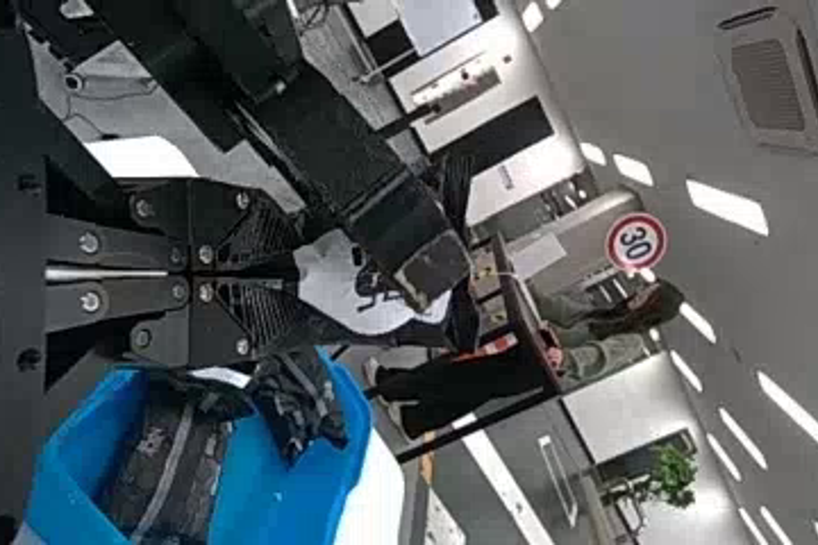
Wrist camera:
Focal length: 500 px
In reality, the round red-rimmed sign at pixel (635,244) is 43.0 cm wide.
